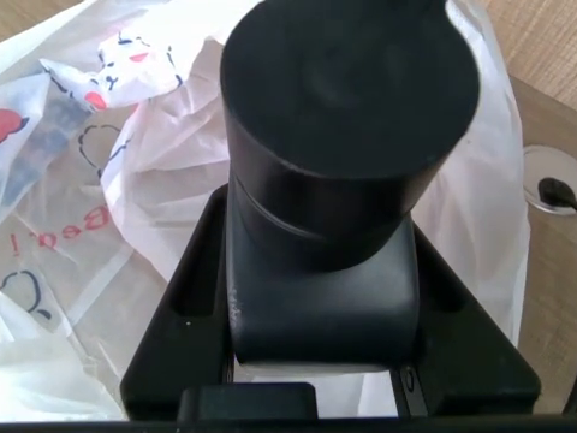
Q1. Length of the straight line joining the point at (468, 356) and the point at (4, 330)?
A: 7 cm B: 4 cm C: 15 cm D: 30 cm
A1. C

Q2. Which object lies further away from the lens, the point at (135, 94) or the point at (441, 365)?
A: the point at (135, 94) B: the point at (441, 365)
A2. A

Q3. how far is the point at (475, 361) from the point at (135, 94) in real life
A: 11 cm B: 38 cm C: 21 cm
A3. C

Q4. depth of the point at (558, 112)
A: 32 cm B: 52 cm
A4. A

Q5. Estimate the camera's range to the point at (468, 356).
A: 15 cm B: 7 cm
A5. B

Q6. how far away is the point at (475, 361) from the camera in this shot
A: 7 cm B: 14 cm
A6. A

